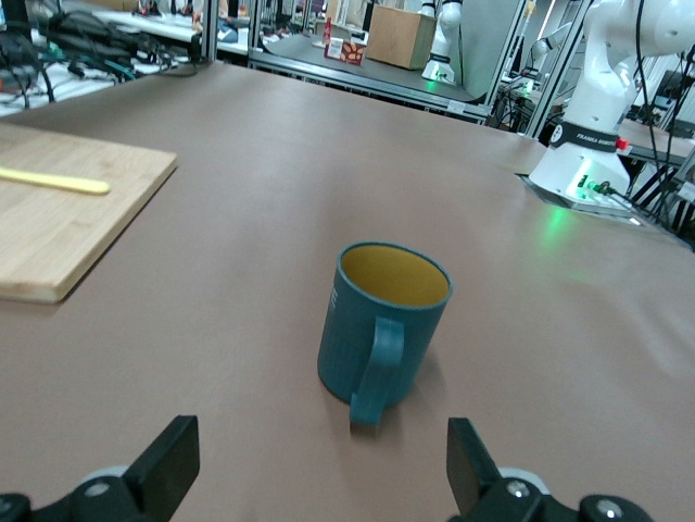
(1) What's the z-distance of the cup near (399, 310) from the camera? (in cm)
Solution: 25.1
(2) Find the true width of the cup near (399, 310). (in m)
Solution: 0.071
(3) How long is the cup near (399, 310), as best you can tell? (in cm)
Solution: 11.8
